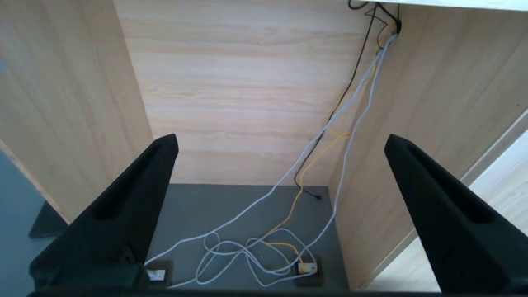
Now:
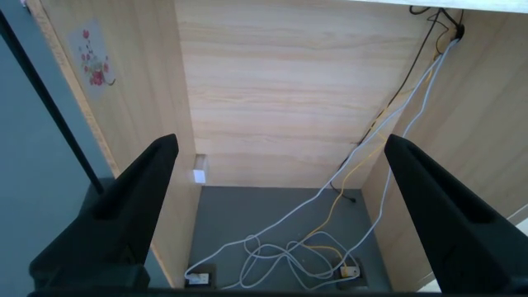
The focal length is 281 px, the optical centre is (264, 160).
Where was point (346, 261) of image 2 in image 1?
[302, 257]
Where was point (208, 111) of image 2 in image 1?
[162, 108]
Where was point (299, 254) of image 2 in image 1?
[257, 251]
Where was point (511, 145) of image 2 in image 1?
[435, 137]
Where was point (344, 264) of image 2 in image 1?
[300, 260]
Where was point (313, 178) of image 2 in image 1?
[276, 175]
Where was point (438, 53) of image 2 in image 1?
[379, 48]
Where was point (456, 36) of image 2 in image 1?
[396, 31]
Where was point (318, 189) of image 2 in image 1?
[284, 186]
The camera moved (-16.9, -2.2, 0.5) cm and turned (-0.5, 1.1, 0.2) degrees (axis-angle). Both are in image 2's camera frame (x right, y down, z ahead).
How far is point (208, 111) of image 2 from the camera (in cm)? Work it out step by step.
Match in image 1: (162, 108)
Lens distortion: small
Without the rotation = (162, 108) rotated by (0.5, -1.1, -0.2) degrees = (155, 105)
Parallax in x = 155 − 208 = -53 px
Pixels from centre = 155 − 264 = -109 px
Depth = (focal length × move right − pixels from centre × move ahead) ÷ parallax = (281 × (-16.9) − (-109) × 0.5) ÷ (-53) = (-4748.9 − (-54.5)) ÷ (-53) = -4694.4 ÷ (-53) = 88.6 cm
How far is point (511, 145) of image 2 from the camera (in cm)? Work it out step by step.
Match in image 1: (435, 137)
Lens distortion: small
Without the rotation = (435, 137) rotated by (0.5, -1.1, -0.2) degrees = (428, 134)
Parallax in x = 428 − 511 = -83 px
Pixels from centre = 428 − 264 = 164 px
Depth = (focal length × move right − pixels from centre × move ahead) ÷ parallax = (281 × (-16.9) − 164 × 0.5) ÷ (-83) = (-4748.9 − 82) ÷ (-83) = -4830.9 ÷ (-83) = 58.2 cm
